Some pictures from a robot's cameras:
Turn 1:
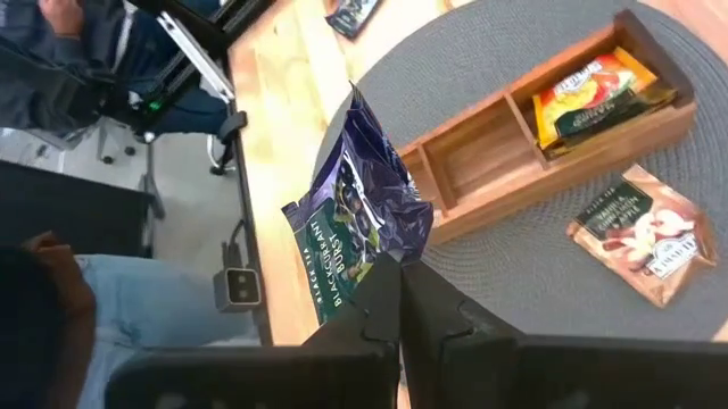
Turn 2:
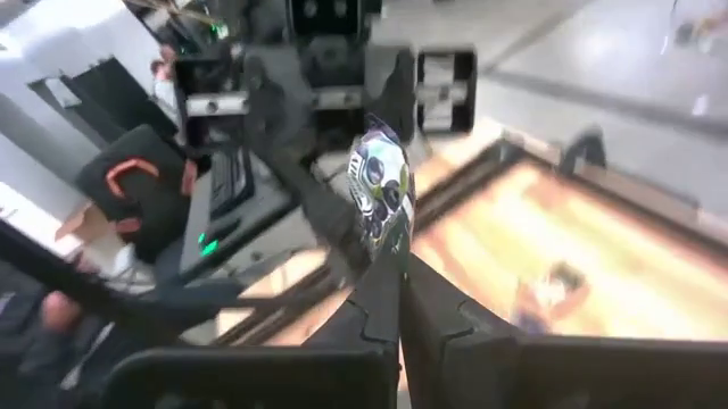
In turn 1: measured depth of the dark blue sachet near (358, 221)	117 mm
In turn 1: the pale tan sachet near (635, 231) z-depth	245 mm
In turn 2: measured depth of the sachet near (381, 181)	117 mm
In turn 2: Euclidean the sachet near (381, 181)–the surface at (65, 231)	5553 mm
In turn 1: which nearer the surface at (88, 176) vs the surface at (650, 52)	The surface at (650, 52)
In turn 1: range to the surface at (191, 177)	2169 mm
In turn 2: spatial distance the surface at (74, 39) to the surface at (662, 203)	5762 mm
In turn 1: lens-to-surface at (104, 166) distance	2987 mm
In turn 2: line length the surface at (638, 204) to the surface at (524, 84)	2300 mm
